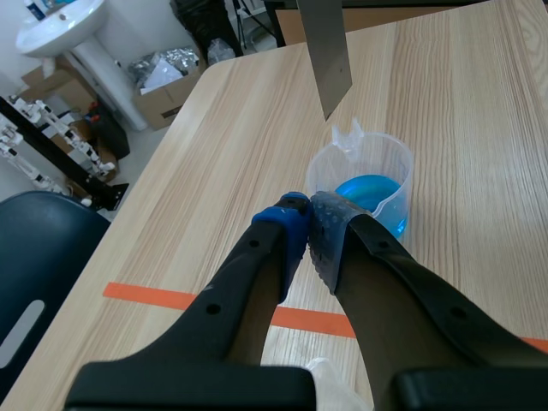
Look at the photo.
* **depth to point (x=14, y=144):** 58.0 inches
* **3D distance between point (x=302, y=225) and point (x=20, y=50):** 88.0 inches
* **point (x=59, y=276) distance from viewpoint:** 22.5 inches
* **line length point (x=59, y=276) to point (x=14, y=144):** 49.8 inches
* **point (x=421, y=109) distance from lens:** 17.2 inches
